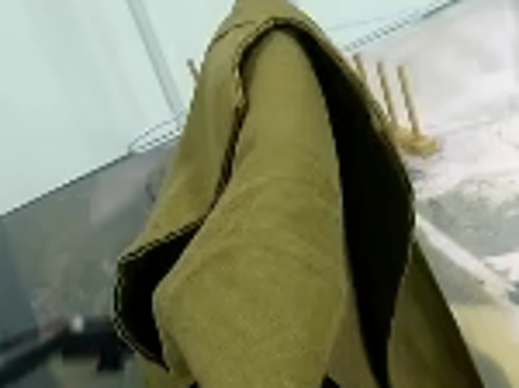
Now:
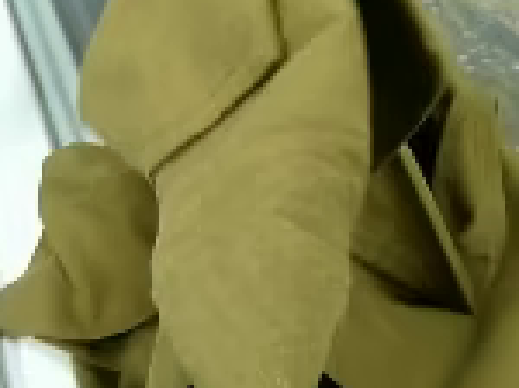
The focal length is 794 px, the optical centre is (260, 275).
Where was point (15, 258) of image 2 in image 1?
out of view
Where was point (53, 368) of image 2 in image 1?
out of view
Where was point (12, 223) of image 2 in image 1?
out of view
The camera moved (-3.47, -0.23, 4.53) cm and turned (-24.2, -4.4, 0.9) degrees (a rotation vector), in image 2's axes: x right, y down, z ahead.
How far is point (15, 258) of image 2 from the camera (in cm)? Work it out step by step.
Same point in image 1: out of view, so can't triangulate
Estimated depth ≈ 61.2 cm
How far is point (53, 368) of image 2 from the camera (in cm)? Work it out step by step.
Same point in image 1: out of view, so can't triangulate
Estimated depth ≈ 54.1 cm
